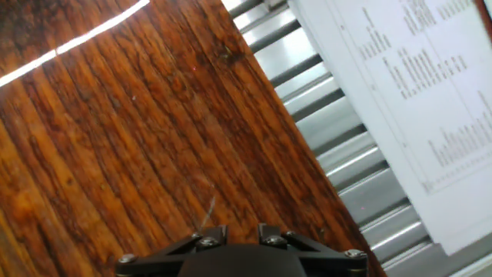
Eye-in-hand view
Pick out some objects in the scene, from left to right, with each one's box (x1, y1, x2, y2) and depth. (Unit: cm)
1. corrugated metal shutter: [223, 0, 492, 276]; 32.6 cm
2. white printed paper: [291, 0, 492, 255]; 32.6 cm

